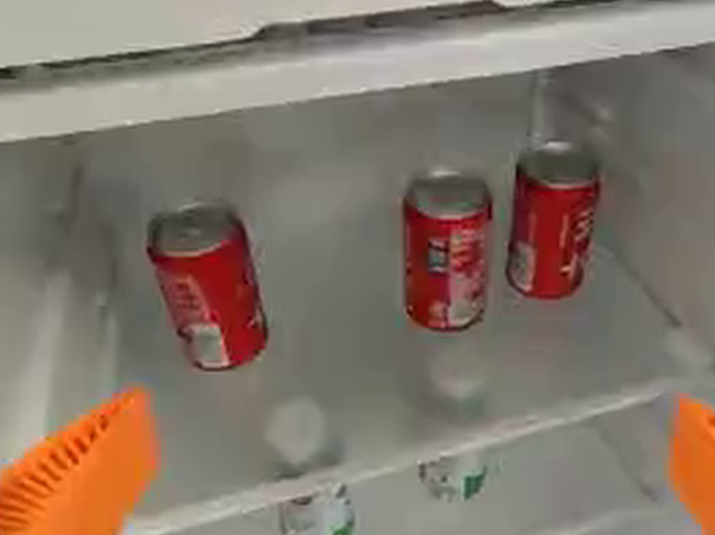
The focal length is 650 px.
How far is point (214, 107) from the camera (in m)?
0.225
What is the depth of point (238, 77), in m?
0.218
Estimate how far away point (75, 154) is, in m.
0.458
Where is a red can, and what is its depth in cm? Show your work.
Location: (197, 241)
Opposite edges: (186, 206), (232, 366)
Size in pixels = sqrt((232 - 186)**2 + (366 - 206)**2) = 166 px
True size ~ 10.5 cm
Depth = focal length * true size / size in pixels = 650 * 10.5 / 166 = 41.1 cm
